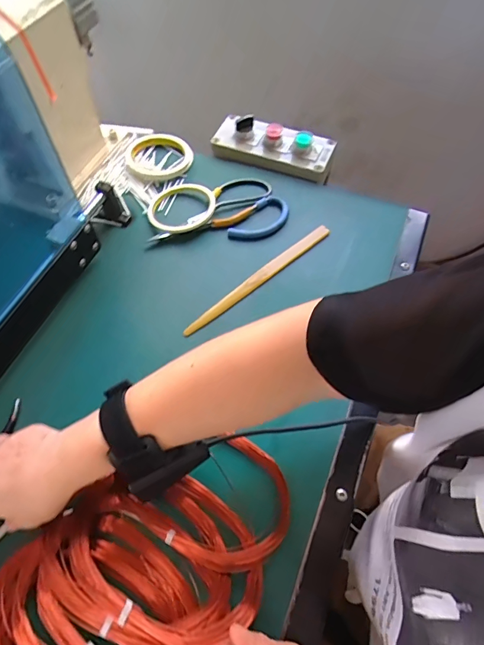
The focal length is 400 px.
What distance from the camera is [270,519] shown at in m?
0.338

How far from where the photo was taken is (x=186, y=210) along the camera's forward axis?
536 millimetres

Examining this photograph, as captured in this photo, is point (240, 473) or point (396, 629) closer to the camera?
point (396, 629)

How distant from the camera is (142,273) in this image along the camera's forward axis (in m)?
0.508

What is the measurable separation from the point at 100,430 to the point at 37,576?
0.464 ft

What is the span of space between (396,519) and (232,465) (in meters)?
0.144

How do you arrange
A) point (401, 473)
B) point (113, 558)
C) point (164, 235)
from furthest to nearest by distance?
point (164, 235)
point (401, 473)
point (113, 558)

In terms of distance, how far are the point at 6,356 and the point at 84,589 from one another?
0.378 metres

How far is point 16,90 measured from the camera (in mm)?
434

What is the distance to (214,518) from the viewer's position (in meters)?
0.345

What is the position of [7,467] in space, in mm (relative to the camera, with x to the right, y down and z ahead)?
(-177, 110, 299)

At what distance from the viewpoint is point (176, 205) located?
542 mm

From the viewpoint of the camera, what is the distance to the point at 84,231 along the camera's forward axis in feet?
1.440

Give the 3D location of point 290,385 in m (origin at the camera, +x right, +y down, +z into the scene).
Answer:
(0.033, 0.043, 0.269)

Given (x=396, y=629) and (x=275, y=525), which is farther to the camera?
(x=275, y=525)

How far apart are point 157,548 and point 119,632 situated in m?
0.061

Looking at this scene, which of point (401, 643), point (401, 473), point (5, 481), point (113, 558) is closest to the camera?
point (401, 643)

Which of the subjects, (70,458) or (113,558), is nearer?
(70,458)

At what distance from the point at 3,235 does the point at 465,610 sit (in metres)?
0.597

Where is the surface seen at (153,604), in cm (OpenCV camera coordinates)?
(-7.0, 22.2, 31.1)

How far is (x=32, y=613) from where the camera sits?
0.982 ft

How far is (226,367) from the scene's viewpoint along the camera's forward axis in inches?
10.26

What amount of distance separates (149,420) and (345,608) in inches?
13.37
